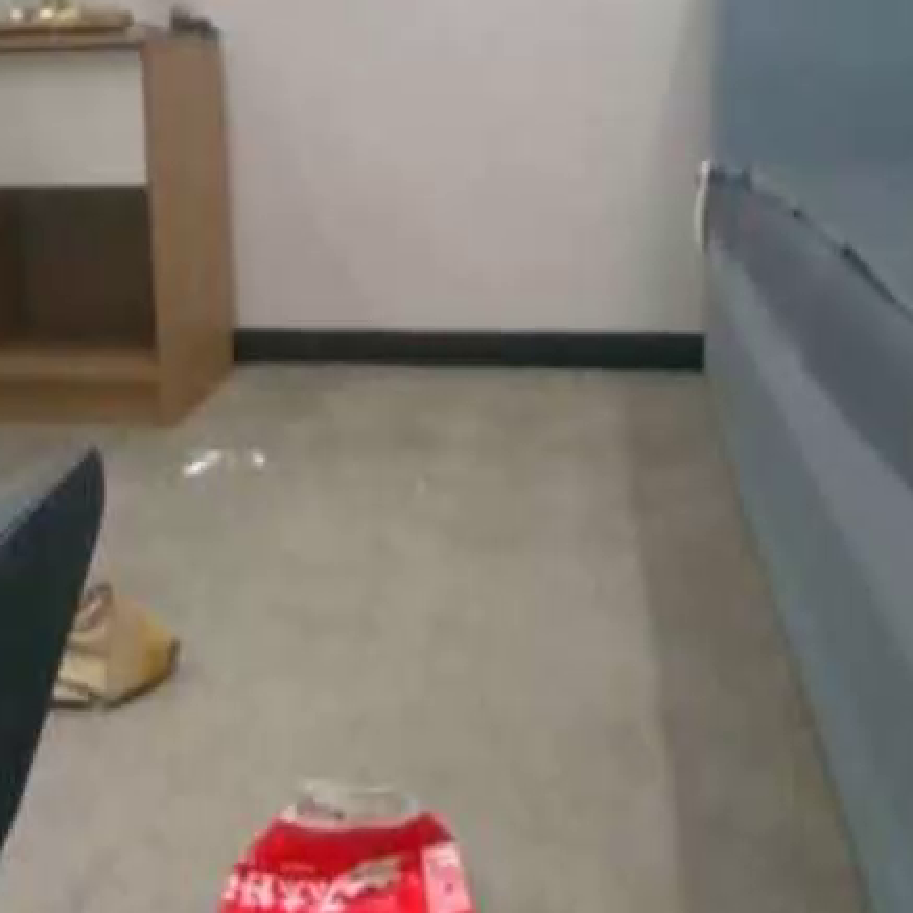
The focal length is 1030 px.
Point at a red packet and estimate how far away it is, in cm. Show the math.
Pixel: (343, 884)
Edges: (223, 884), (468, 876)
Apparent span = √((468 - 223)² + (884 - 876)²) = 245 px
Actual span ≈ 15.5 cm
Depth = focal length · actual span / apparent span = 1030 · 15.5 / 245 = 65.2 cm
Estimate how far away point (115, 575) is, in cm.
110.1
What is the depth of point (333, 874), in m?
0.654
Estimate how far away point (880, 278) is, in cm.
60.9
